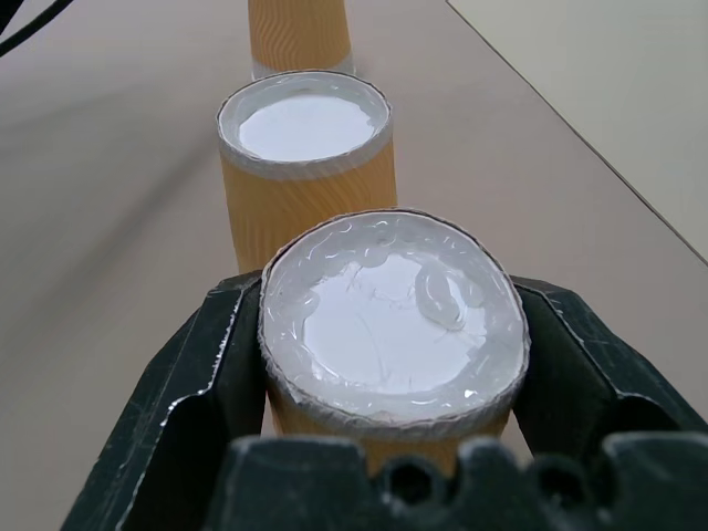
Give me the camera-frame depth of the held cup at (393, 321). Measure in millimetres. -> From the viewpoint of this photo, the held cup at (393, 321) is 79mm away.
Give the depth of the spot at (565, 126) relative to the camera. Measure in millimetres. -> From the viewpoint of this photo, the spot at (565, 126) is 274mm away.
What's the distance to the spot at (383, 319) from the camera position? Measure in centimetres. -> In this image, the depth of the spot at (383, 319) is roughly 7.9cm.
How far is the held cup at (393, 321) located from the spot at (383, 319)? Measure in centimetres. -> A straight line from the held cup at (393, 321) to the spot at (383, 319) would be 0.2cm long.
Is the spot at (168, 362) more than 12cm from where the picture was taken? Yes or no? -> No
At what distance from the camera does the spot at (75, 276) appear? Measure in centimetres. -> The spot at (75, 276) is at a depth of 19.7cm.
